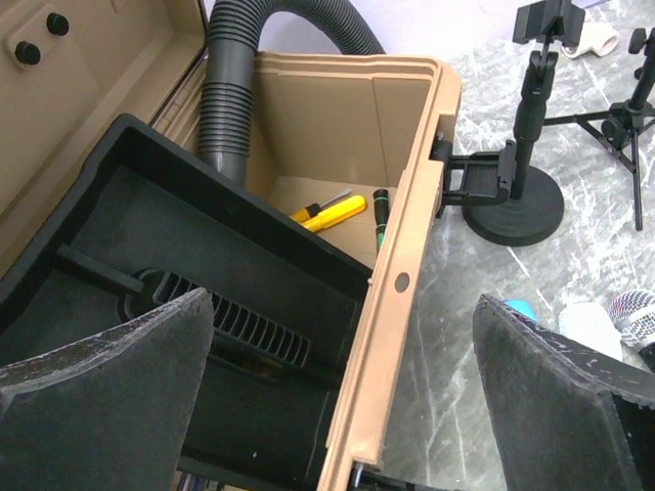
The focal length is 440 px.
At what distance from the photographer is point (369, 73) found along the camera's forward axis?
40.4 centimetres

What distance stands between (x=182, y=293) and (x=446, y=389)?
0.807 feet

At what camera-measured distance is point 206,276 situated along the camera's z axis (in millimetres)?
372

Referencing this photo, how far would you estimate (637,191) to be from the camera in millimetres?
435

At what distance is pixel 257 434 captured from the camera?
36.1cm

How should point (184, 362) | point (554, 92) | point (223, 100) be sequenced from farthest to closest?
point (554, 92) > point (223, 100) > point (184, 362)

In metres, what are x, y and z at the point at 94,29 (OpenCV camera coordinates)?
(-0.164, -0.154, 0.325)

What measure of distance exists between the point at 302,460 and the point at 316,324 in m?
0.117

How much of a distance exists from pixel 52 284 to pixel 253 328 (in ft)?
0.441

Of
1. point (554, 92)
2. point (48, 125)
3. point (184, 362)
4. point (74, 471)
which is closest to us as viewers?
point (74, 471)

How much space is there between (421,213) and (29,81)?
0.252 metres

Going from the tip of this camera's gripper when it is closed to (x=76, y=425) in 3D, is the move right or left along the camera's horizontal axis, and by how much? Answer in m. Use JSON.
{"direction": "left", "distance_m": 0.050}

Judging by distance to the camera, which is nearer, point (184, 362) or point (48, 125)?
point (184, 362)

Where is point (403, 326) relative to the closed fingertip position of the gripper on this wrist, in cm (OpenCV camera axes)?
(3.9, 2.9, 10.6)

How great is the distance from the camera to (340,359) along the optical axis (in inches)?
16.63

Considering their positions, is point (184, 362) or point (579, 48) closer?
point (184, 362)

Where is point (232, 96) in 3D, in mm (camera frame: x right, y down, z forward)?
(-83, -132, 399)

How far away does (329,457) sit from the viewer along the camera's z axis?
0.227 m

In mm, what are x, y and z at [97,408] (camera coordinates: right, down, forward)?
(-43, 31, 86)

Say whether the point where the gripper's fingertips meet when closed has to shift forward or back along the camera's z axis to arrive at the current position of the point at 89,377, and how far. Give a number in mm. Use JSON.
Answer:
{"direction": "back", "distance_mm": 65}

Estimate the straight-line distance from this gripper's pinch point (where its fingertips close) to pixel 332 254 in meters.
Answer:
0.245

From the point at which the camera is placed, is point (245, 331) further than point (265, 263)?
No

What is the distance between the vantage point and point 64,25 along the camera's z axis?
0.930 ft

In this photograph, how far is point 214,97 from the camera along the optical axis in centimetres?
39.8

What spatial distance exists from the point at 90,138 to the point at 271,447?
27.8cm

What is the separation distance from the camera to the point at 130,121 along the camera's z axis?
12.59 inches

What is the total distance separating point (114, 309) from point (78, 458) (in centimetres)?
26.8
